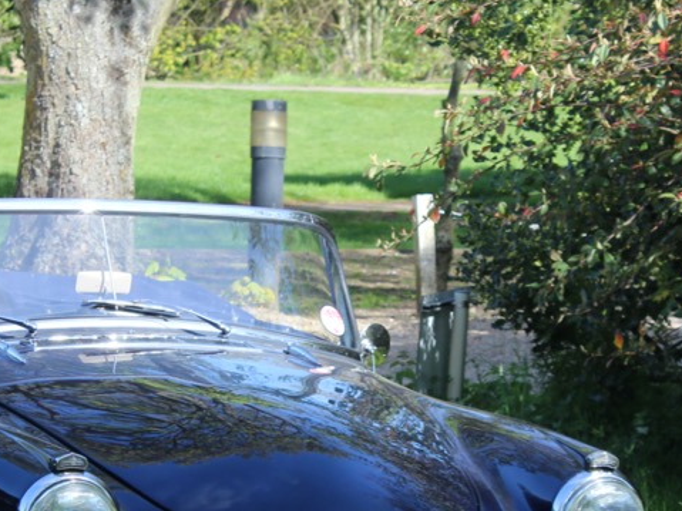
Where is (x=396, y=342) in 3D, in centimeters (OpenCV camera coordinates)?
(40, 63, 1490)

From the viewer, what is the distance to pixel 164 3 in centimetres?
1249

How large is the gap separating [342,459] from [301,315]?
4.90ft

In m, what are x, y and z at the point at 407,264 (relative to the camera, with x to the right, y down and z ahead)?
(0.74, 0.10, 22.73)

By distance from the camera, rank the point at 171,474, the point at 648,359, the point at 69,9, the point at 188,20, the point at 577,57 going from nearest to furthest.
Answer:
the point at 171,474 → the point at 577,57 → the point at 648,359 → the point at 69,9 → the point at 188,20

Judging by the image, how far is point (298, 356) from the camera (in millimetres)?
5560

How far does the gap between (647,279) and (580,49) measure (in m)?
0.91

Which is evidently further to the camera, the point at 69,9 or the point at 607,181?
the point at 69,9

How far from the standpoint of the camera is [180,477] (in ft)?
14.2

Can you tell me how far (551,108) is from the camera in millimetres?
7754

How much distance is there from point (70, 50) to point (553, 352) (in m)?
4.30

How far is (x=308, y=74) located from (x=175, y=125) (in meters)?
18.7

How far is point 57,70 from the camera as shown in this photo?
12346 mm

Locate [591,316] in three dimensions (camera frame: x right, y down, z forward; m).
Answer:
(1.00, 0.24, 8.22)

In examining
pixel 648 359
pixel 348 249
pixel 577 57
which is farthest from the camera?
pixel 348 249

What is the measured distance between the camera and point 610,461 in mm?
4756

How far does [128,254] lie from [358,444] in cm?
140

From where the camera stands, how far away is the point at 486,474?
470 cm

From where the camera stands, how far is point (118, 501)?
422cm

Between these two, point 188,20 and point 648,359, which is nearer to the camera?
point 648,359

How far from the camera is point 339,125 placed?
1969 inches

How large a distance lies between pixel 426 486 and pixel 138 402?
0.71 meters

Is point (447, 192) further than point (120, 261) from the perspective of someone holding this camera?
Yes
